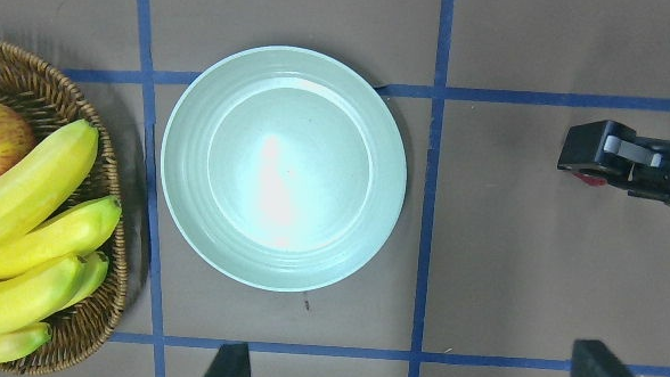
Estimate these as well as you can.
left/right + up/down from the gripper's centerline to the plate at column 283, row 156 -> 9.1 centimetres to the left, 3.5 centimetres up.
Estimate the distance from the camera to the plate at column 283, row 156. -> 44.1 centimetres.
